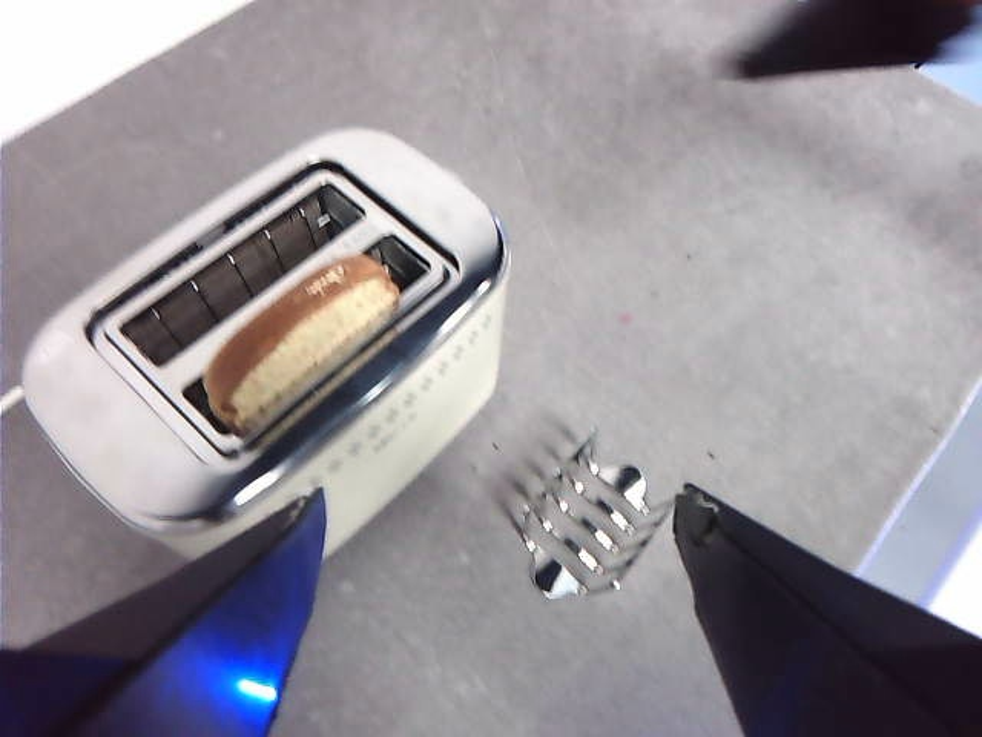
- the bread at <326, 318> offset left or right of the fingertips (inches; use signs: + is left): +3.2
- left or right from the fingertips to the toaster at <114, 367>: left
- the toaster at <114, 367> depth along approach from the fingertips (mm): 211
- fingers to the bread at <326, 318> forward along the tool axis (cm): 19.3
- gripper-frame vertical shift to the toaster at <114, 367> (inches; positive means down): +1.9
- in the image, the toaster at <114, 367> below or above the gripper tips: above
